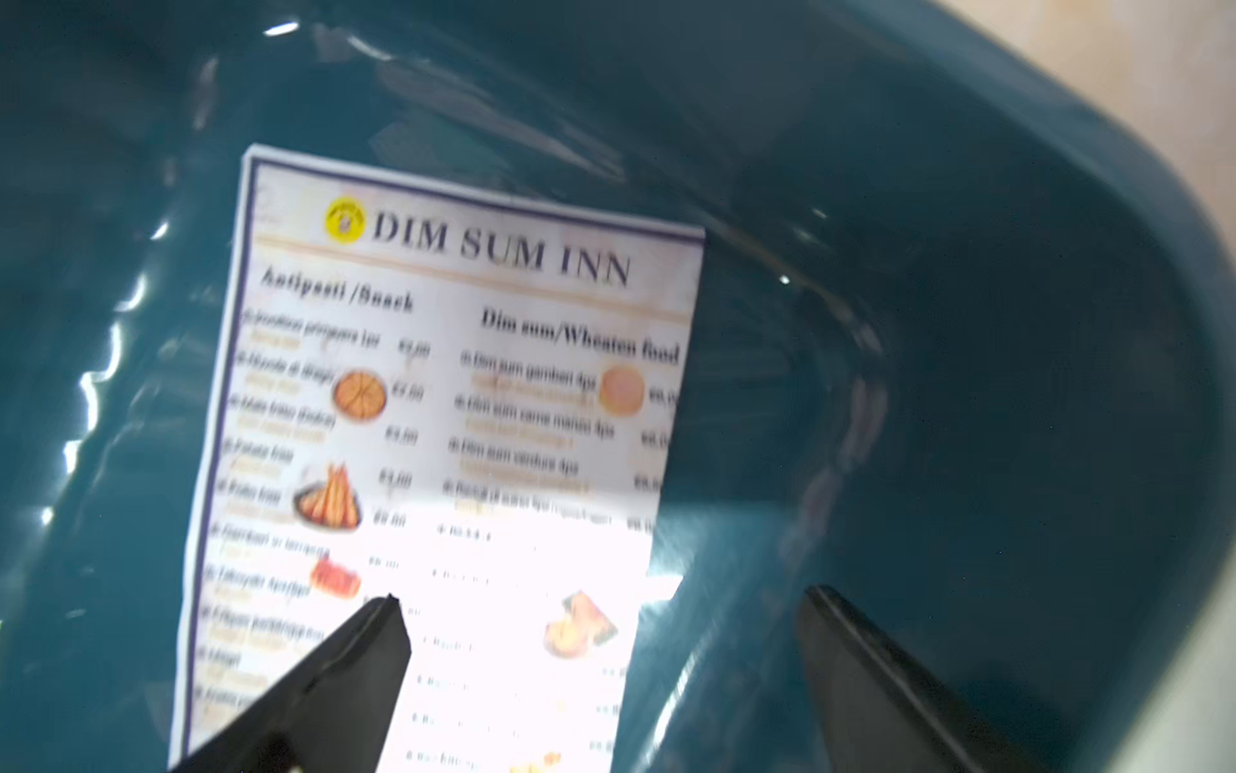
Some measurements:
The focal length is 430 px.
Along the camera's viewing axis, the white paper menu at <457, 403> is 0.128 m out.
